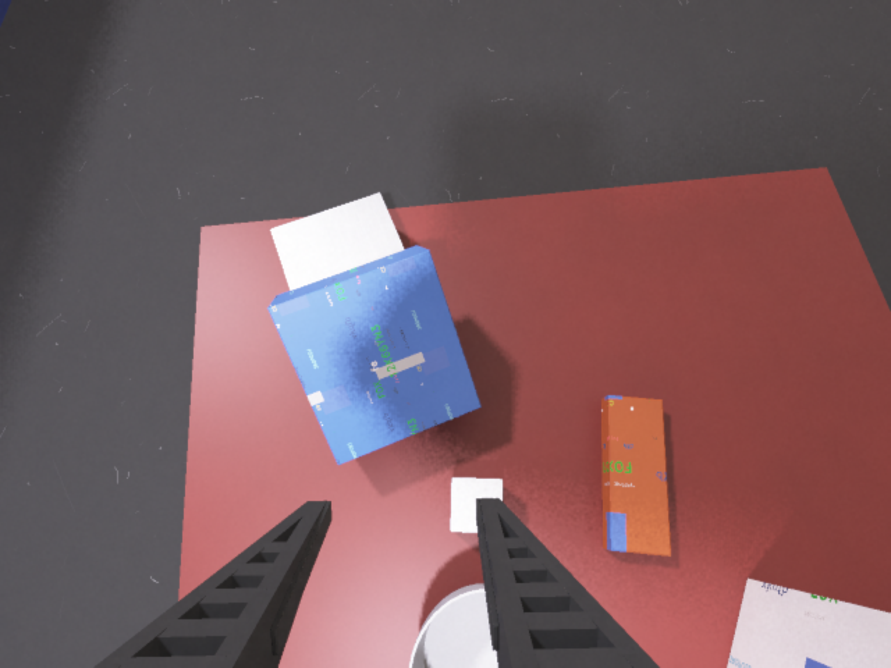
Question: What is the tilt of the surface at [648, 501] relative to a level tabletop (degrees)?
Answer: 0°.

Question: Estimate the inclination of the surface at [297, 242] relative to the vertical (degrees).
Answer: 90°.

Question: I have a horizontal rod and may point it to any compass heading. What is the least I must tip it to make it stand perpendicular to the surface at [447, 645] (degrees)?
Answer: 90°.

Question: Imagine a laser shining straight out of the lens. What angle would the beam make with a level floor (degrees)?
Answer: 71°.

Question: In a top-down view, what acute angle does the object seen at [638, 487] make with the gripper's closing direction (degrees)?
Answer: 84°.

